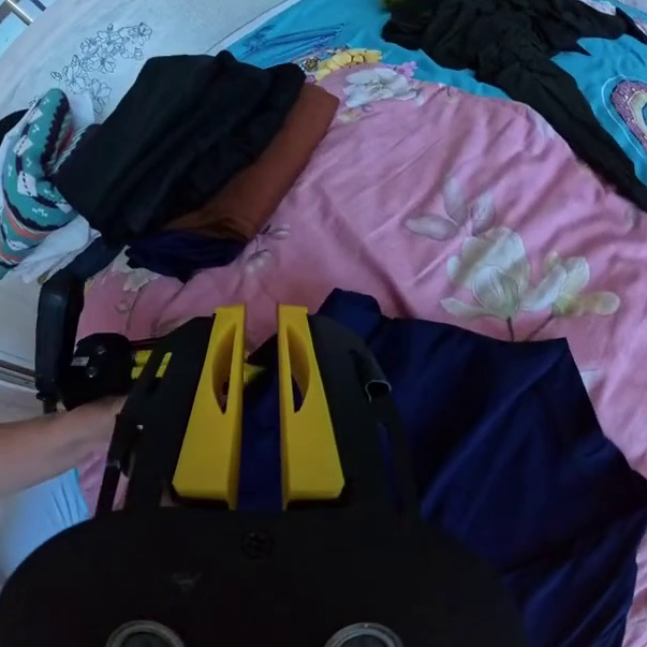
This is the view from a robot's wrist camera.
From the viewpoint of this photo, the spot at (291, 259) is 13.3 in away.
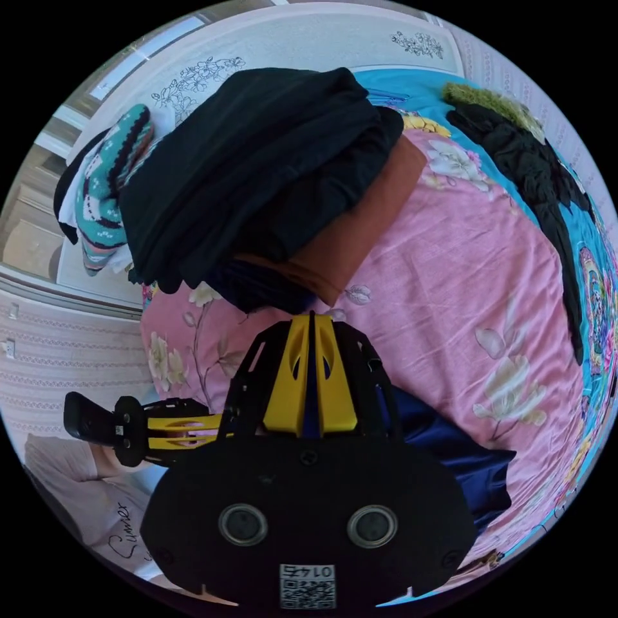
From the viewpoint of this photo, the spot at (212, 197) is 4.1 in away.
